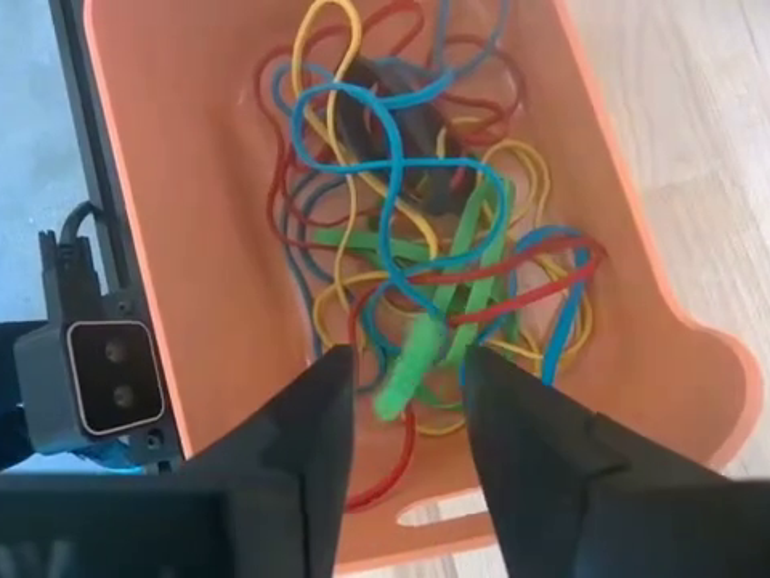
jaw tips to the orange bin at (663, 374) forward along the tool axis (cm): 3.3
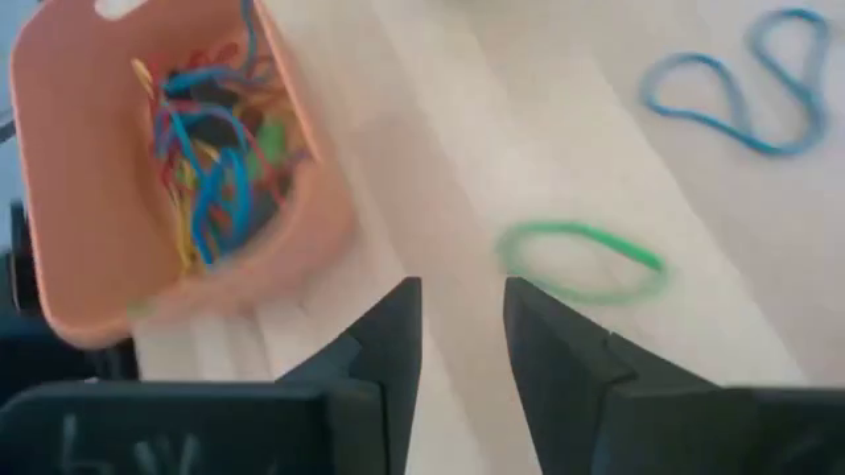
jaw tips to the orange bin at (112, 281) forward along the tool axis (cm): 10.5
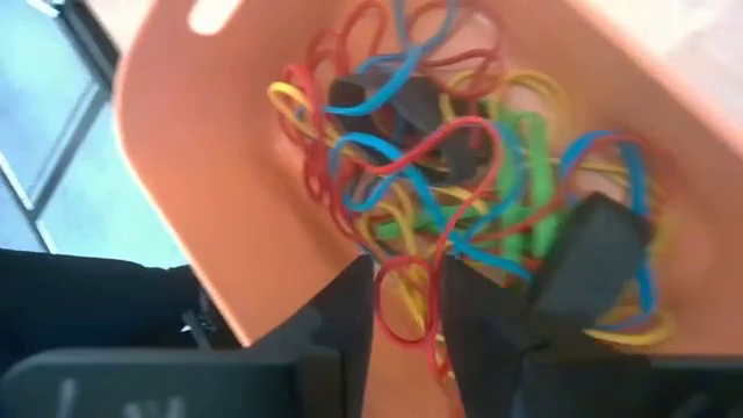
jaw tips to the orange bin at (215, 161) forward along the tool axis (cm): 6.3
